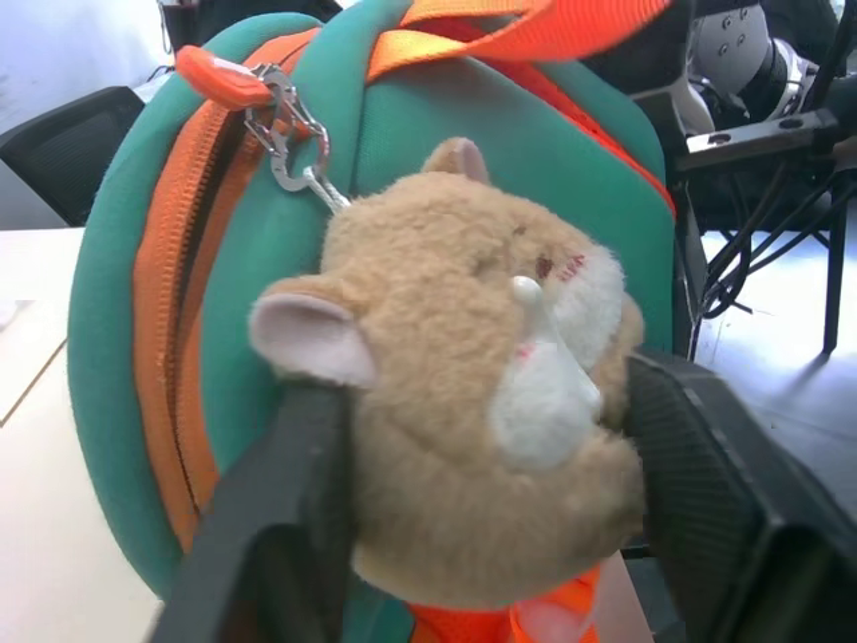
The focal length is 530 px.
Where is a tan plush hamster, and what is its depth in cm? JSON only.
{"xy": [461, 390], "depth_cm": 7.5}
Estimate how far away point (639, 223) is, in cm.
13.8
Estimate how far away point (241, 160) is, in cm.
10.6
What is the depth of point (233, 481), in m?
0.065
